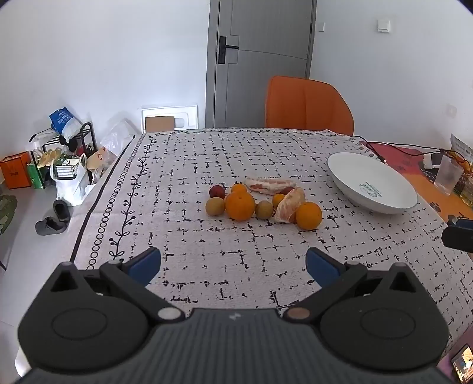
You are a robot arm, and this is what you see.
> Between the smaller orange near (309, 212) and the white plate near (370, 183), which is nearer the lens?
The smaller orange
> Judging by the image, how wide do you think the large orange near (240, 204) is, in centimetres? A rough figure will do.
4 cm
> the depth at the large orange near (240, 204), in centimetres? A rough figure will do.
29 cm
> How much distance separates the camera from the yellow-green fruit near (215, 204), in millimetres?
294 mm
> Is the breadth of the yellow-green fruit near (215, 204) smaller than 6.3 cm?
Yes
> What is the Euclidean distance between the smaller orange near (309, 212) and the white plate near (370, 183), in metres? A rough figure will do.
0.23 m
